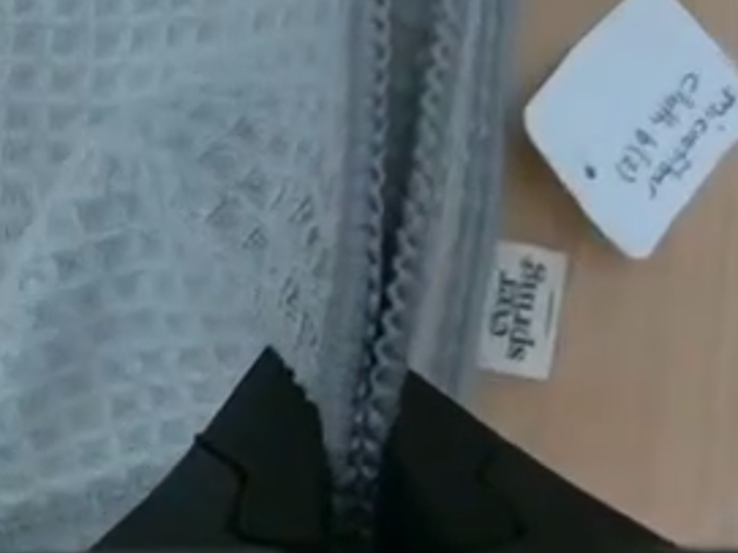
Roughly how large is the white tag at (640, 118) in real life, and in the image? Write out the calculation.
Real size ≈ 3.5 cm
Opposite edges: (571, 49), (704, 181)
Size in the image = sqrt((704 - 571)^2 + (181 - 49)^2) = 187 px
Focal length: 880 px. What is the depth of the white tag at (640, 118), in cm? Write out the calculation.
Distance = focal length * real size / size in the image = 880 * 3.5 / 187 = 16.5 cm
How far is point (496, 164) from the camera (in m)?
0.16
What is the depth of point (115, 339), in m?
0.14
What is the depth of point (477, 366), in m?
0.16
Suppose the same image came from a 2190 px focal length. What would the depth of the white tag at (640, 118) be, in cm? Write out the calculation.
Distance = focal length * real size / size in the image = 2190 * 3.5 / 187 = 41.0 cm
